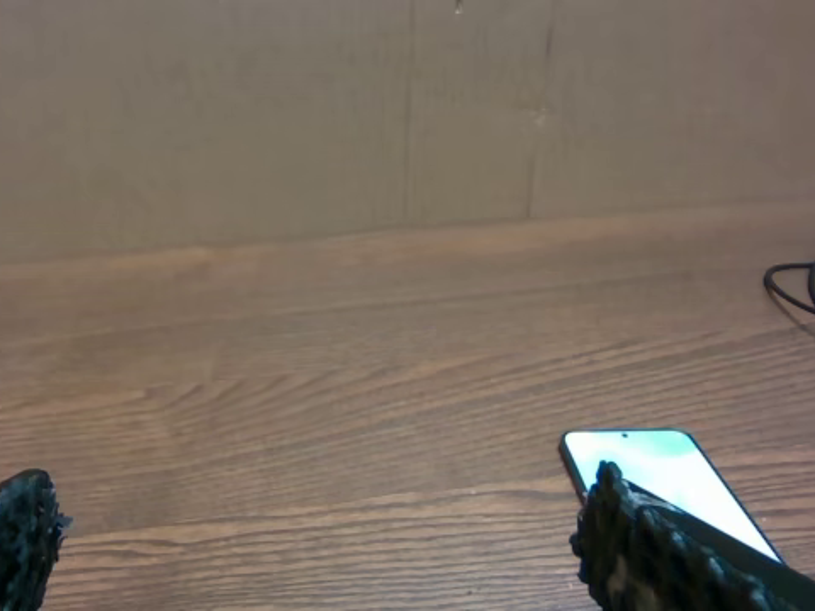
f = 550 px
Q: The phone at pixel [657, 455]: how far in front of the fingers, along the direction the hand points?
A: 0.170 m
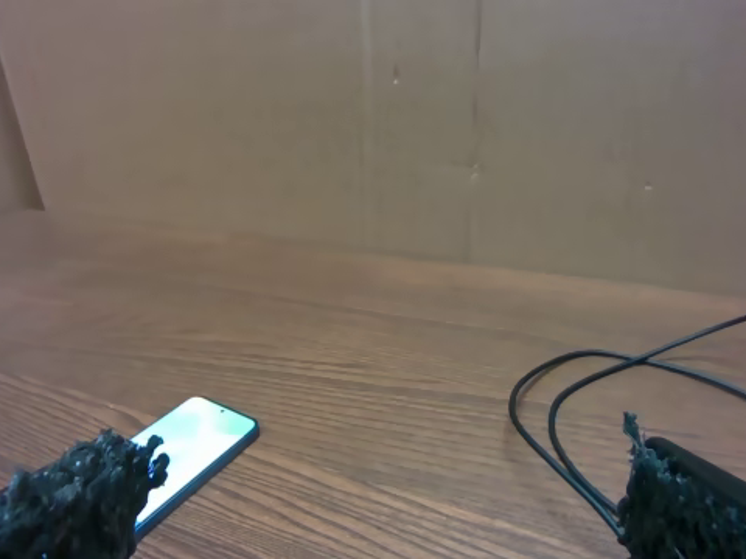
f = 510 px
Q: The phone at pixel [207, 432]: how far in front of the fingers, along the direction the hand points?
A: 0.214 m
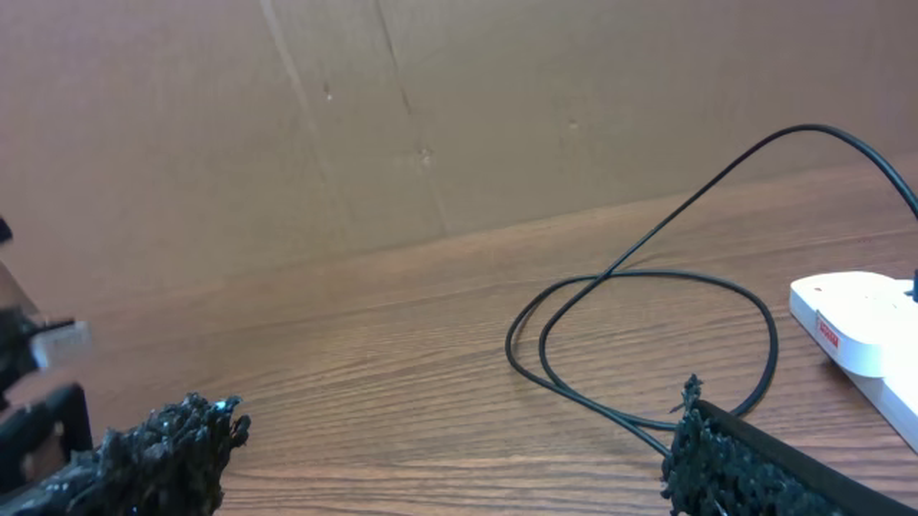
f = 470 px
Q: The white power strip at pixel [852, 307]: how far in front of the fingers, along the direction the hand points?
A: 0.179 m
